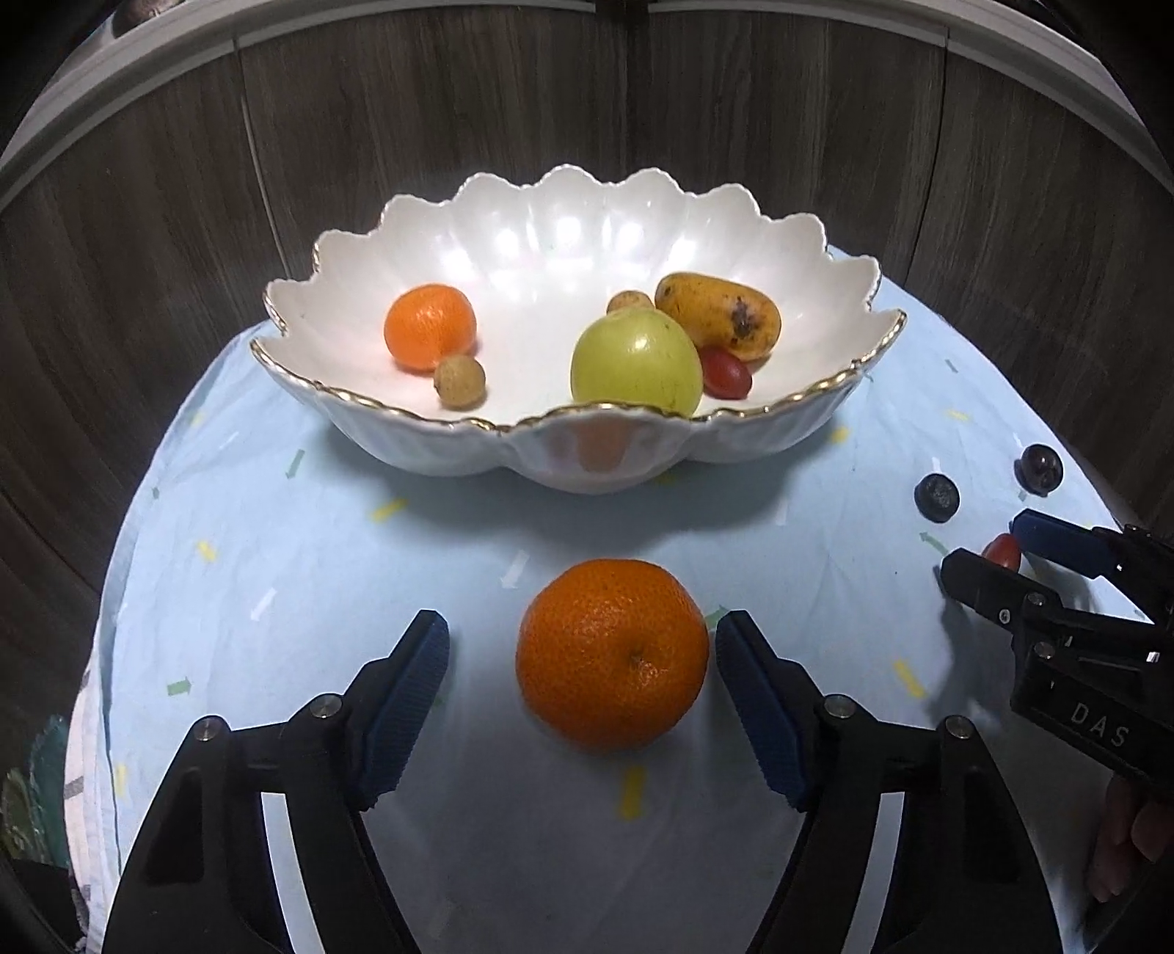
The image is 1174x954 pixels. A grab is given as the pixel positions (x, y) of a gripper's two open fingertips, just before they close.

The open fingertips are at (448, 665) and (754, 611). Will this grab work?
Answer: Yes

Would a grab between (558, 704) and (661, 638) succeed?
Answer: No

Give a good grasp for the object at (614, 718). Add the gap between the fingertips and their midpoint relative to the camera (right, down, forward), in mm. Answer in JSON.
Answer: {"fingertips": [[488, 648], [738, 682]], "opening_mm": 68, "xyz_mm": [8, 44, 111]}

